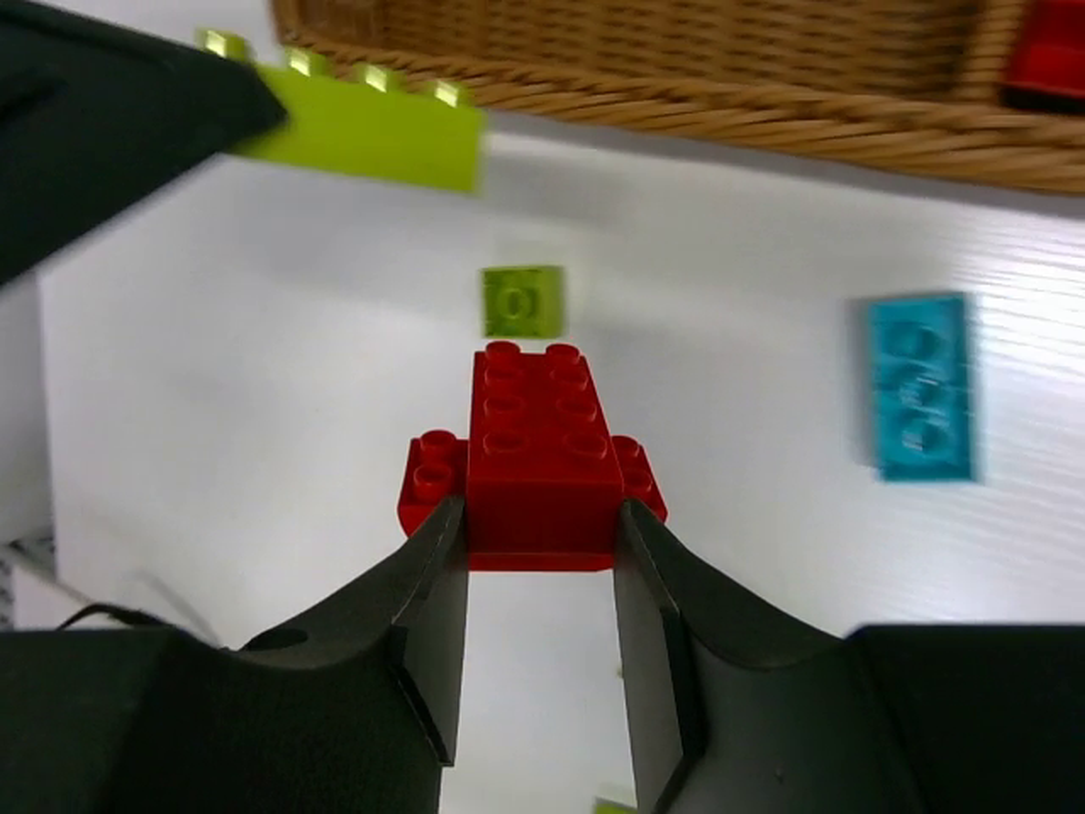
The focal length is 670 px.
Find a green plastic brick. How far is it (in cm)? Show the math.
Pixel: (521, 295)
Endpoints: (484, 302), (561, 302)
Apparent span = 561 − 484 = 77 px
Physical span ≈ 3.5 cm
Distance from the camera = focal length × physical span / apparent span = 670 × 3.5 / 77 = 30.5 cm
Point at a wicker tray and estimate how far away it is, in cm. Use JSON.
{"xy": [890, 102], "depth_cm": 18.2}
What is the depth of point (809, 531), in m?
0.269
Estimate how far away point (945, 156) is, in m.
0.177
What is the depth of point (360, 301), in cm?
35.8
